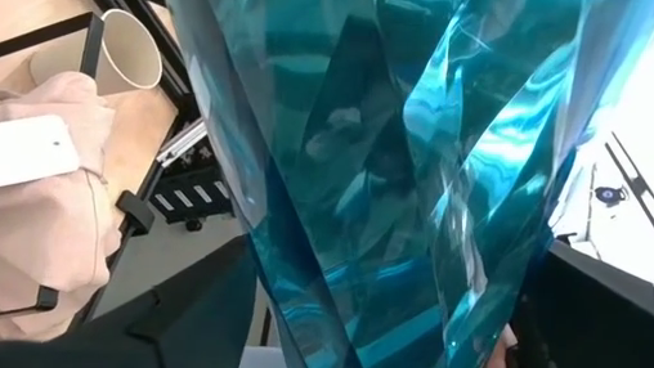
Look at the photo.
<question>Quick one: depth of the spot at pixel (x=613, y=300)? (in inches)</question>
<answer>2.7 in</answer>
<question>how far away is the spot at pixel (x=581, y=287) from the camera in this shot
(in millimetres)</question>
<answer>77 mm</answer>
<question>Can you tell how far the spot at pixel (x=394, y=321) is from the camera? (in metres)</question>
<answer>0.086 m</answer>
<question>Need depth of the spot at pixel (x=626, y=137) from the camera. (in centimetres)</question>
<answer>316.0 cm</answer>
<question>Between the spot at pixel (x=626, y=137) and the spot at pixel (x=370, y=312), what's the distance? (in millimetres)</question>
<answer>3913 mm</answer>
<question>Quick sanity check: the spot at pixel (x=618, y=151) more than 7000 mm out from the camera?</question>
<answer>nope</answer>
